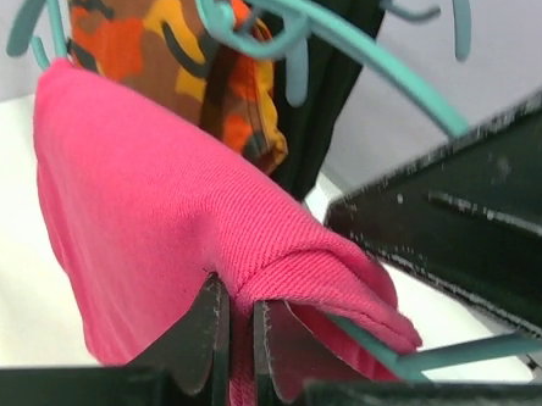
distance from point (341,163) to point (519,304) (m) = 0.625
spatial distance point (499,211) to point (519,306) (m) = 0.024
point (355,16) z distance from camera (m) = 0.363
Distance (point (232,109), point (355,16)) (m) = 0.114
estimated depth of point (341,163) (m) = 0.739
